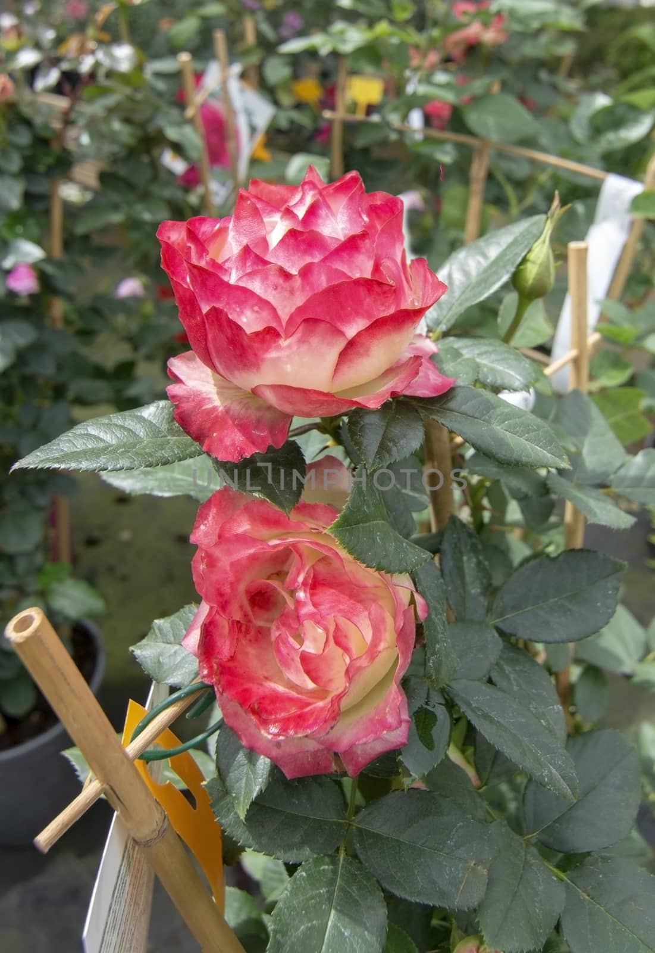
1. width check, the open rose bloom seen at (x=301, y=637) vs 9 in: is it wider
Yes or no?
No
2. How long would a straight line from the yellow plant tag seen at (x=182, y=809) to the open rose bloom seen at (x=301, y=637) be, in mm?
97
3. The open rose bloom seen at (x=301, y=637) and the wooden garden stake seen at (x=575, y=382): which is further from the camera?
wooden garden stake
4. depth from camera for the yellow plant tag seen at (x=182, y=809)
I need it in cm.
37.4
